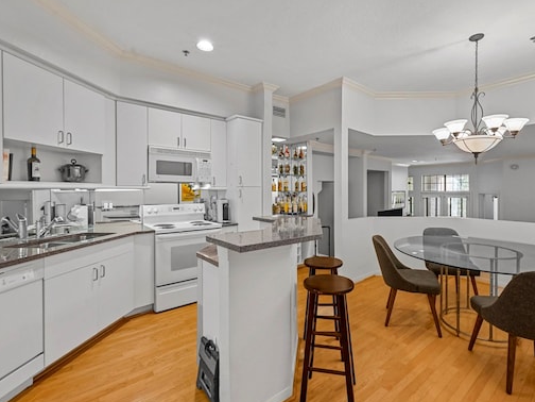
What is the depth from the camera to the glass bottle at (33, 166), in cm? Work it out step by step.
Edge pixels: (33, 146), (34, 181)
True size parallel to the image plane ≈ 30.8 cm
Size in the image = √((34 - 33)² + (181 - 146)²) = 35 px
Focal length ≈ 280 px
Depth = focal length × true size / size in the image = 280 × 30.8 / 35 = 246.4 cm
